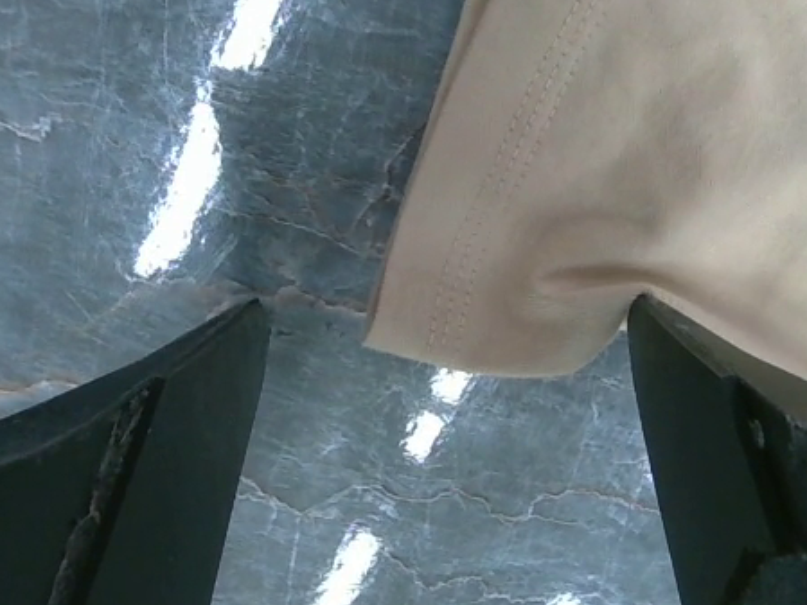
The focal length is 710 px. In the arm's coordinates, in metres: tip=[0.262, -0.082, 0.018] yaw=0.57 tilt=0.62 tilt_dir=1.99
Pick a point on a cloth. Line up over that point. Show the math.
Cloth: at (727, 99)
Going straight down, the gripper lands at: (441, 307)
Offset right in the image ≈ 0.062 m
Offset up in the image ≈ 0.045 m
Image right, in the arm's axes = (cos(yaw), sin(yaw)) = (cos(0.57), sin(0.57)) = (0.842, 0.540)
Image up, in the arm's axes = (-sin(yaw), cos(yaw)) = (-0.540, 0.842)
Move = offset right × image right + offset up × image up = 0.062 × (0.842, 0.540) + 0.045 × (-0.540, 0.842) = (0.028, 0.071) m
Target = tip + move = (0.262, -0.082) + (0.028, 0.071) = (0.290, -0.011) m
Length of the move = √(0.028² + 0.071²) = 0.076 m
Lined up before the move (within 0.02 m)? 0.076 ≥ 0.02, so no
